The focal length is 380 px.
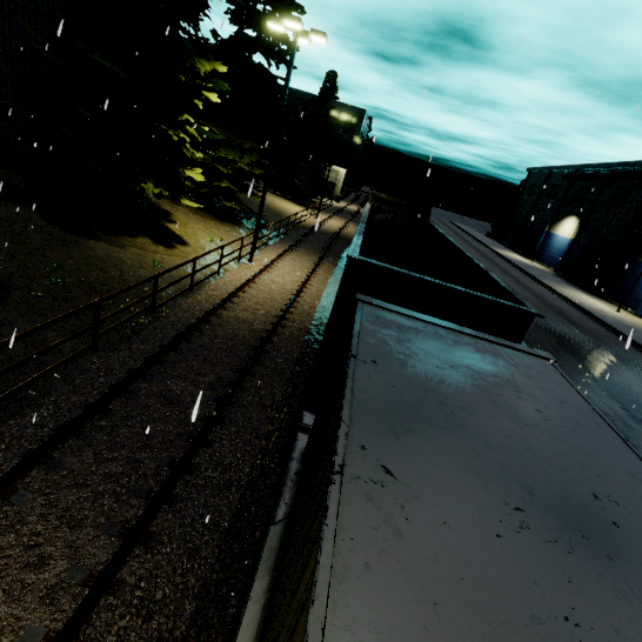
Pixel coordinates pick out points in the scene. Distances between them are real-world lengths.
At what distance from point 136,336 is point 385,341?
8667 millimetres

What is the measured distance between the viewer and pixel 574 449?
110 inches

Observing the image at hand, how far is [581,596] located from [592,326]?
111 feet

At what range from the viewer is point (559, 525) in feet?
6.63

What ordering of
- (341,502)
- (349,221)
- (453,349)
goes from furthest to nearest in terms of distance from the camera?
1. (349,221)
2. (453,349)
3. (341,502)

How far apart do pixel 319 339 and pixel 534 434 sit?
10334 mm

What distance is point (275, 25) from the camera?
49.5 feet

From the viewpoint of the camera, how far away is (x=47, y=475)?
19.2 ft

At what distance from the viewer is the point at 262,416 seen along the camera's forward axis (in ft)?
28.2

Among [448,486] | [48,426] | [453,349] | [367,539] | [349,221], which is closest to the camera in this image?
[367,539]

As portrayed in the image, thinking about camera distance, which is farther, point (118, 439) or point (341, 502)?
point (118, 439)

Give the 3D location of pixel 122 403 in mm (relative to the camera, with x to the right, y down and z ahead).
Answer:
(-4044, 1699, 7668)

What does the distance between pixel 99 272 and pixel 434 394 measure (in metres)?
11.9

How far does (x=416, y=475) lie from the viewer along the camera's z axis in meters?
2.07

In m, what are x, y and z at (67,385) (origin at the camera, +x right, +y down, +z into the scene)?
(-5.32, 1.35, 7.89)

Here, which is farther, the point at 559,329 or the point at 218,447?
the point at 559,329

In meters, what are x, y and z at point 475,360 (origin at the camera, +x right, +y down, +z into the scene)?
(1.59, 0.41, 3.87)

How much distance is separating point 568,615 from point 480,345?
3057 mm

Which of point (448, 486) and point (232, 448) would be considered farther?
point (232, 448)

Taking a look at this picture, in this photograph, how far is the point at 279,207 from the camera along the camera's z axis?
35486 mm

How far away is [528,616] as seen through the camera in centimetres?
150

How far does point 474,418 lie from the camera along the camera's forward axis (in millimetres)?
2807

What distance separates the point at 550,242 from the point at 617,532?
7221 centimetres
